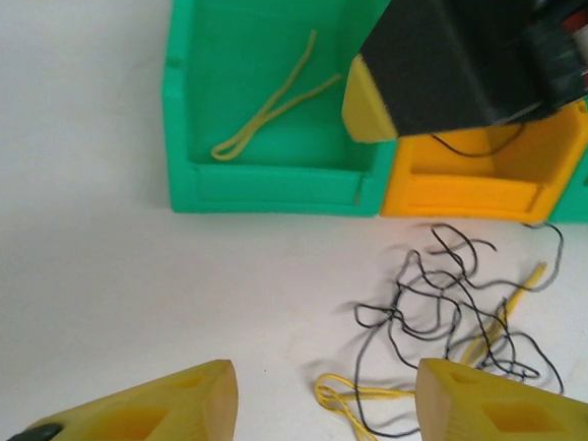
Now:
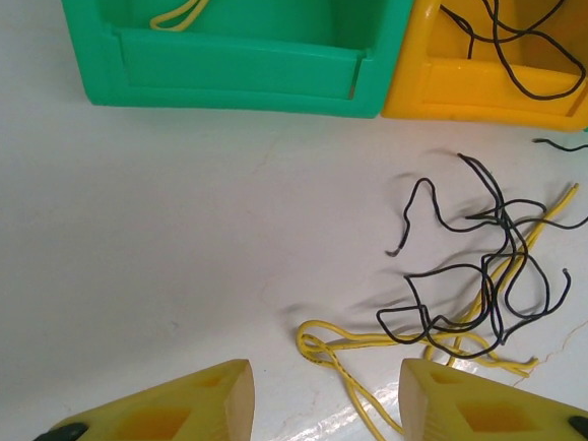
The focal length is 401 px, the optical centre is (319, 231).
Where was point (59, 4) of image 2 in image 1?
[149, 140]
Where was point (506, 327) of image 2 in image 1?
hidden
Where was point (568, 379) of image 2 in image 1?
hidden
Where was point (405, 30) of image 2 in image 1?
[393, 159]
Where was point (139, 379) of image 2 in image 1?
hidden
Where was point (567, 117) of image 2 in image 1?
[526, 212]
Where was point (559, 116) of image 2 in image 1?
[519, 212]
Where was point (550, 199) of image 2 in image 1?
[523, 276]
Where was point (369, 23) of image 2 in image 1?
[367, 153]
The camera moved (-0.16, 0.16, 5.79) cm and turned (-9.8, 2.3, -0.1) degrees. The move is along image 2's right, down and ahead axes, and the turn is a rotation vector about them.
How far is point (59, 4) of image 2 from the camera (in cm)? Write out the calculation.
In image 1: (149, 140)
Lens distortion: small
With the camera's turn undone = (149, 140) rotated by (9.8, -2.3, 0.1) degrees = (119, 61)
Parallax in x = 119 - 59 = 60 px
Pixels from centre = 119 - 319 = -200 px
Depth = (focal length × move right - pixels from centre × move ahead) / parallax = (401 × (-0.16) - (-200) × 5.79) / 60 = (-64.16 - (-1158)) / 60 = 1093.84 / 60 = 18.2 cm
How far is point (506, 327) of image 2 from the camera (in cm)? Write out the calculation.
In image 1: hidden, so can't triangulate
Estimated depth ≈ 21.9 cm
